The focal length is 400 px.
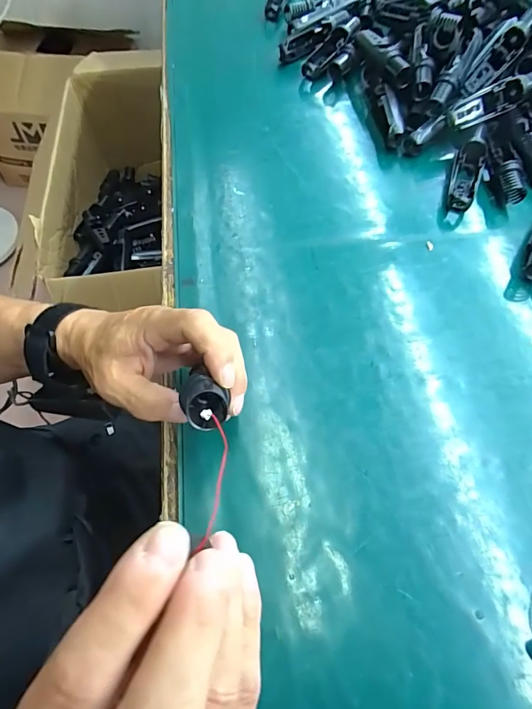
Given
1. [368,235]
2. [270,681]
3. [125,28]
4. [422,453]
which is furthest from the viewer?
[125,28]

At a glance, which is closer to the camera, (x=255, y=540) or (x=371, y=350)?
(x=255, y=540)

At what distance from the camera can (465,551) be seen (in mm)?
302

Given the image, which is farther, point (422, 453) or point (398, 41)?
point (398, 41)

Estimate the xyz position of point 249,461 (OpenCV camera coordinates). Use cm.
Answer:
(-1.4, 8.8, 32.9)

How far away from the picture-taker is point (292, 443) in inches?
13.26

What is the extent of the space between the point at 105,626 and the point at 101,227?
741mm

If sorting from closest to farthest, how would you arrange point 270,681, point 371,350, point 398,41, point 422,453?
point 270,681
point 422,453
point 371,350
point 398,41

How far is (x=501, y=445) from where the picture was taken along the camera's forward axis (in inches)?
13.39

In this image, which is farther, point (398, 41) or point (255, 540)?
point (398, 41)

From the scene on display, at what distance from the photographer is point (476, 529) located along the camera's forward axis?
308mm

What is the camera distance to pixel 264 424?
34.3 centimetres

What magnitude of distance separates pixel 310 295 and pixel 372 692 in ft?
1.033

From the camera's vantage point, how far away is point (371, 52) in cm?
54.0

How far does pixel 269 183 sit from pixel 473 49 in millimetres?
291

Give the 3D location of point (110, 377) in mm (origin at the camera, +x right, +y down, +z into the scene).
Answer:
(-105, 16, 269)

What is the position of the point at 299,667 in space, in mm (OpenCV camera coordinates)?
(22, 209, 267)

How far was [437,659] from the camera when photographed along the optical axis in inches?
10.73

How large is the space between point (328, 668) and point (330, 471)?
12.9 cm

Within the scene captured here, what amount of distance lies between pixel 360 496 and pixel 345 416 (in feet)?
0.215

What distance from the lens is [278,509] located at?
31.3 centimetres

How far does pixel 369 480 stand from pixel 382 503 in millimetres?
19

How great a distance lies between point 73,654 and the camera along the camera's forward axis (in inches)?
4.51
